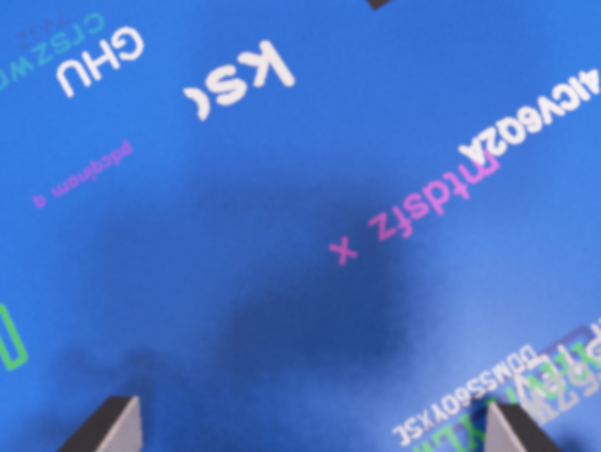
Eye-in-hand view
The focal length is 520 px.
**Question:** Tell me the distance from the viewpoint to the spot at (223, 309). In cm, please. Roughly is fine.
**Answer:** Approx. 12cm

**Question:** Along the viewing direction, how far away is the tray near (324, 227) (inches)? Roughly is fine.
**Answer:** Approx. 5in

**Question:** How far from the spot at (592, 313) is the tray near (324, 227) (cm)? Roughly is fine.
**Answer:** Approx. 6cm

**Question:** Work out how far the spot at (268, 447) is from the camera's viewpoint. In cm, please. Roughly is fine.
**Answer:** Approx. 11cm

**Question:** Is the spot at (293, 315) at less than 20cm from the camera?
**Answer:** Yes

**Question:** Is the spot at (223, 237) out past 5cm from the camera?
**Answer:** Yes

